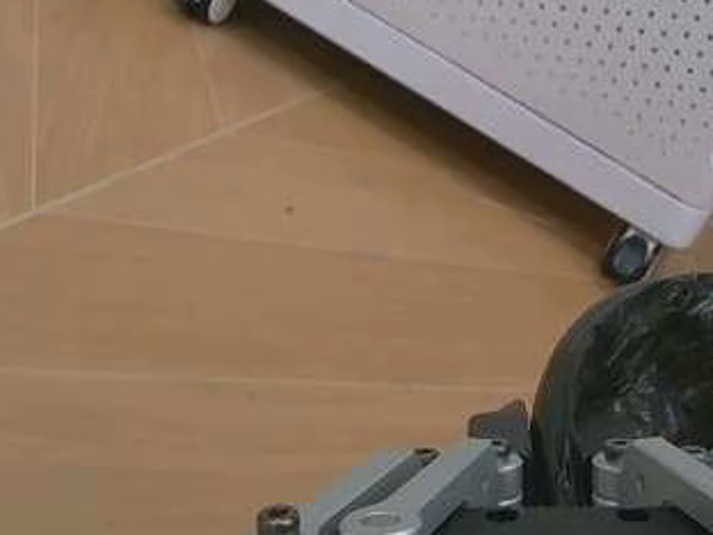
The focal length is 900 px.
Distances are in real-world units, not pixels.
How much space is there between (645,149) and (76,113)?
456mm

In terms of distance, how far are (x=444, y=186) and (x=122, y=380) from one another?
398 mm

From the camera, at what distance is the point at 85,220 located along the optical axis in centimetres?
61.9

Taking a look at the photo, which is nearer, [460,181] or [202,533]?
[202,533]

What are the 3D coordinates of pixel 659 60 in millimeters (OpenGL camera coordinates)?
(249, 170, -708)

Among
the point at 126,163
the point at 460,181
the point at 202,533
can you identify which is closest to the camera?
the point at 202,533

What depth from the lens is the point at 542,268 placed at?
781 mm

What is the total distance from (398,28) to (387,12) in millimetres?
18

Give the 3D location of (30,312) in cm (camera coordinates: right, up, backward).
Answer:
(-17.9, -2.4, -54.0)

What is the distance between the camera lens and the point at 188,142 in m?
0.736

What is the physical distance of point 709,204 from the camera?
29.15 inches

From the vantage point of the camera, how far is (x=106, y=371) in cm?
52.3

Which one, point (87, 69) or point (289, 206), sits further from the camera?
point (87, 69)

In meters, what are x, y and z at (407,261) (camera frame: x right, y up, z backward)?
(0.042, 0.005, -0.714)

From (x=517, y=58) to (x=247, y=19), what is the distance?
0.323m

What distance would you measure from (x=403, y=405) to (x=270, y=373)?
86mm

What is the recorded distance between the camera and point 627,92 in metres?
0.732

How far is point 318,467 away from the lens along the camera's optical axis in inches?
20.47

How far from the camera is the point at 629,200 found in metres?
0.766

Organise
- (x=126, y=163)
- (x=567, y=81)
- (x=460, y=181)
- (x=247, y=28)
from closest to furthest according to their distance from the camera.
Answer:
(x=126, y=163), (x=567, y=81), (x=460, y=181), (x=247, y=28)

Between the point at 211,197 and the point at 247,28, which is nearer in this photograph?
the point at 211,197

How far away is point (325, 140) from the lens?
82.0 centimetres

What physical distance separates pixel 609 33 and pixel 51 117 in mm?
438
